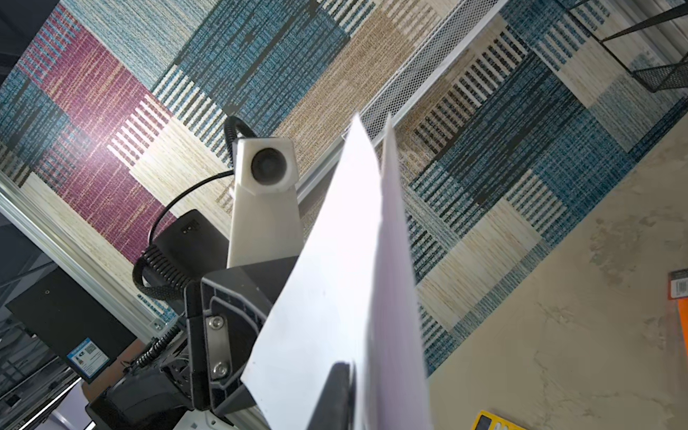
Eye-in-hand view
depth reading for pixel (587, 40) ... 589mm
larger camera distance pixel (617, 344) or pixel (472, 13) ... Pixel (472, 13)
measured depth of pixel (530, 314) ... 549mm
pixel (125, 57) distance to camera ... 664mm
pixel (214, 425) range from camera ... 491mm
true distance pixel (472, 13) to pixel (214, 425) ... 681mm
